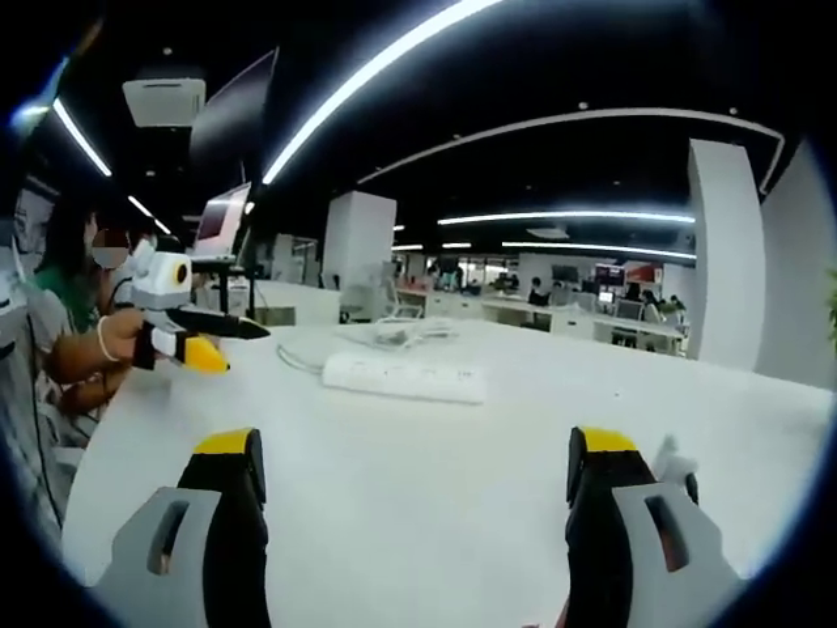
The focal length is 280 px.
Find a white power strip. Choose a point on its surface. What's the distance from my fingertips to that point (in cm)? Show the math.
Where the fingertips would meet: at (439, 425), depth ≈ 12.8 cm
White power strip: at (396, 376), depth ≈ 32.7 cm
Forward = object depth - fingertip depth = 32.7 - 12.8 = 19.9 cm
Right of the fingertips ≈ -3.5 cm
Down from the fingertips ≈ 2.1 cm
Straight-line distance = √(forward² + right² + down²) = √(19.9² + (-3.5)² + 2.1²) = 20.3 cm
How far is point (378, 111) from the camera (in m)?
2.59
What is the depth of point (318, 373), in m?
0.38
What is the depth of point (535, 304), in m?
2.98
